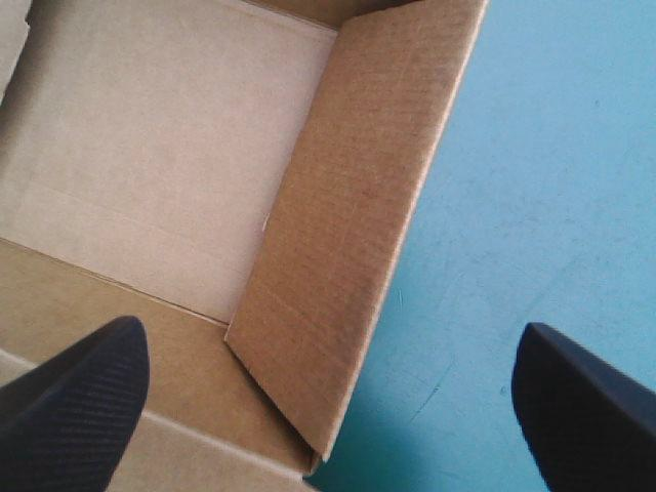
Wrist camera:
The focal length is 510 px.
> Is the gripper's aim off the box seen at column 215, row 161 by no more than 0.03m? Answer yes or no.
No
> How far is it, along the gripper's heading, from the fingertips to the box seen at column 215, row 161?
18.2cm
